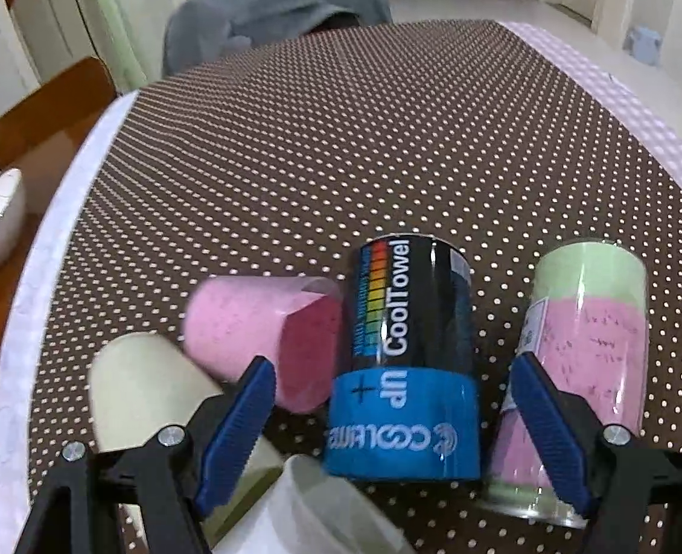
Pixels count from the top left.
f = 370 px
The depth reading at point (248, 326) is 0.169 meters.
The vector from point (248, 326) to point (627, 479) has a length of 0.157 meters.
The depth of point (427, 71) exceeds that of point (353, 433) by 0.251 meters.
